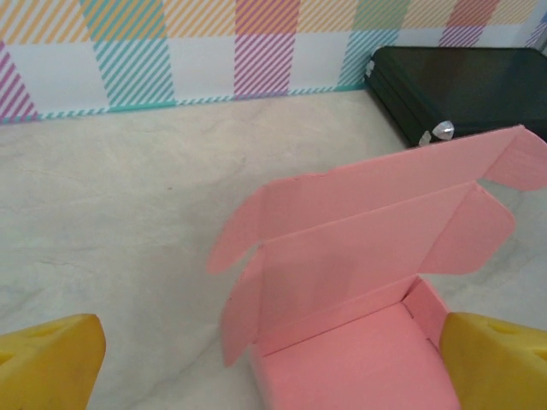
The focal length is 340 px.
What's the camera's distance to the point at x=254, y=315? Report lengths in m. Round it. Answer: I'd say 0.20m.
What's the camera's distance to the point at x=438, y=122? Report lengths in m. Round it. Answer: I'd say 0.38m.
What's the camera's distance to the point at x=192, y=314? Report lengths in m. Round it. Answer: I'd say 0.28m.
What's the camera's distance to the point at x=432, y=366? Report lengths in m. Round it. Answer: I'd say 0.27m.
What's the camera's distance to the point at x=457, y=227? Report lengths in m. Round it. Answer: I'd say 0.22m.
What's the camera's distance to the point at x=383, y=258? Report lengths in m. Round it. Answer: I'd say 0.22m.
